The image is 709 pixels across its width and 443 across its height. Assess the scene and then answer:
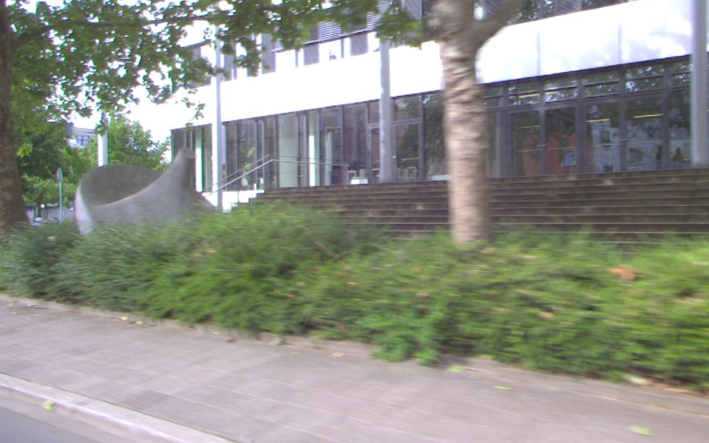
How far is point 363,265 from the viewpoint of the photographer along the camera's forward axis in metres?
6.22

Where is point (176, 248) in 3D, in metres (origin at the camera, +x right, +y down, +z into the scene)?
(-2.34, 0.35, 7.93)

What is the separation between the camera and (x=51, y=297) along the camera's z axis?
9508 millimetres

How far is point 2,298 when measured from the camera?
401 inches

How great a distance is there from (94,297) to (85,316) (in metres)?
0.27

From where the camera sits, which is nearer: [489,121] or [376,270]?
[489,121]

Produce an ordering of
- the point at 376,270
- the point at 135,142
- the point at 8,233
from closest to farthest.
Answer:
1. the point at 376,270
2. the point at 8,233
3. the point at 135,142

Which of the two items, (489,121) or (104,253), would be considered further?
(104,253)

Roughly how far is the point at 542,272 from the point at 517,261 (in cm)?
25

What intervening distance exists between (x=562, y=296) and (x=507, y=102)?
1472 cm

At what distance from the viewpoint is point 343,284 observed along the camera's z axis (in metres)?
5.78

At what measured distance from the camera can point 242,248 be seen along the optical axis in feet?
22.8

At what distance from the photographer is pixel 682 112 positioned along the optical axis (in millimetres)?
23251

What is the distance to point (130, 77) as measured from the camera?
1378 cm

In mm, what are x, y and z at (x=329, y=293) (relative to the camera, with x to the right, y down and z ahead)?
(-234, 715, 5921)

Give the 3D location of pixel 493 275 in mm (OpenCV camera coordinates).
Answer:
(1225, 459, 4868)

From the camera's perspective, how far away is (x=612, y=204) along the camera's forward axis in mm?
10898

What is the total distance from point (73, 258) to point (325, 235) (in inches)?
150

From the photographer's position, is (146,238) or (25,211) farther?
(25,211)

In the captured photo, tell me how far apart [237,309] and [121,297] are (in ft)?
7.95

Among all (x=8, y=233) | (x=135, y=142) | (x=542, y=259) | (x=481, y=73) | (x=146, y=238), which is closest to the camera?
(x=542, y=259)

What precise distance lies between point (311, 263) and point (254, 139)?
26.5 m

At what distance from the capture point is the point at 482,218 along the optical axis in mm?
5338
